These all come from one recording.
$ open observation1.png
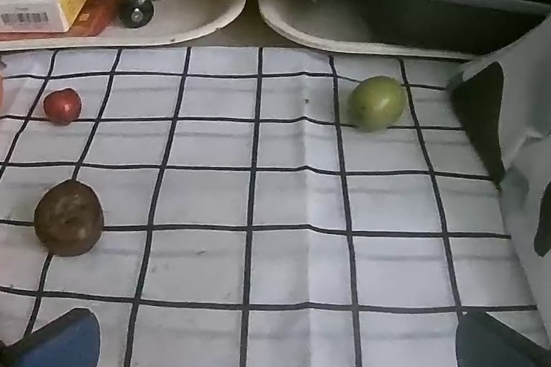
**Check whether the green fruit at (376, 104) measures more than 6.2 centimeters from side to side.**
No.

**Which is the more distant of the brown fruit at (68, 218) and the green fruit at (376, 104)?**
The green fruit.

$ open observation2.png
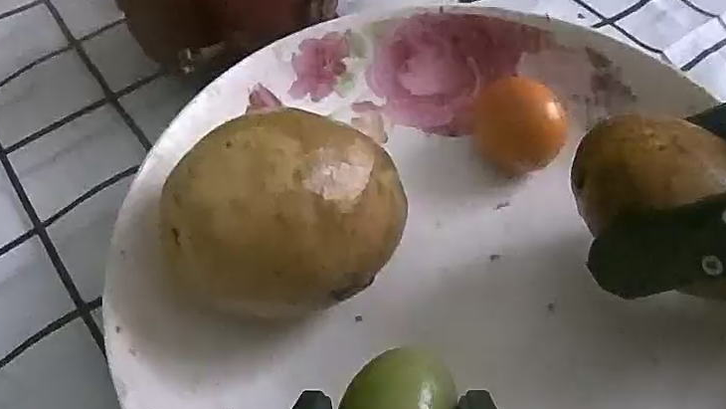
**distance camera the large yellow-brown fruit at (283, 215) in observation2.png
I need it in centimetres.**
Roughly 16.4 centimeters.

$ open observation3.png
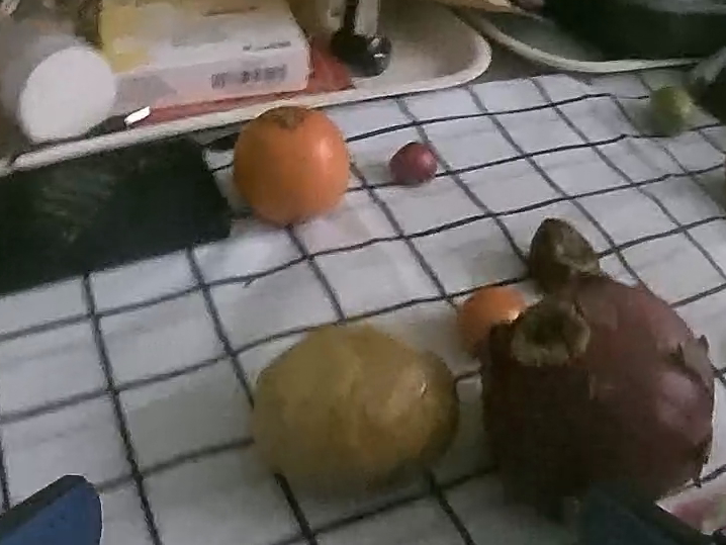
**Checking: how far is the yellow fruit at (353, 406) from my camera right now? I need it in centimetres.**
Roughly 21.3 centimeters.

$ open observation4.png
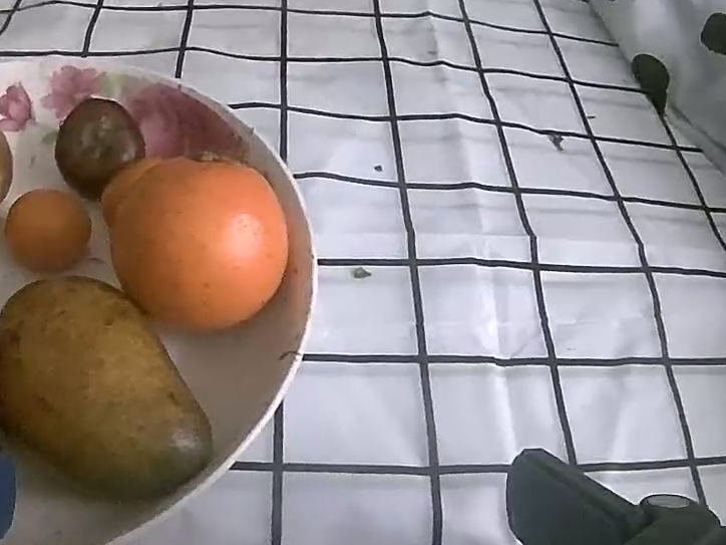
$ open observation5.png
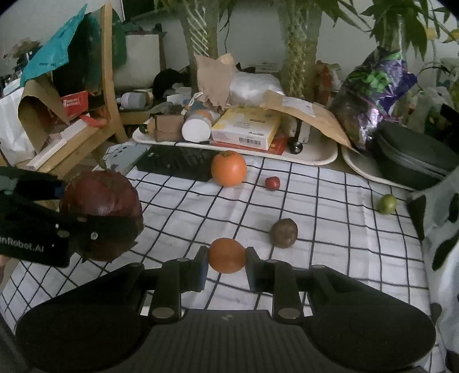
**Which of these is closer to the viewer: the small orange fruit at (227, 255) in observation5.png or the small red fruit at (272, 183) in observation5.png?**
The small orange fruit.

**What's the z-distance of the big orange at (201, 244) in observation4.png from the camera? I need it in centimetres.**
Roughly 20.0 centimeters.

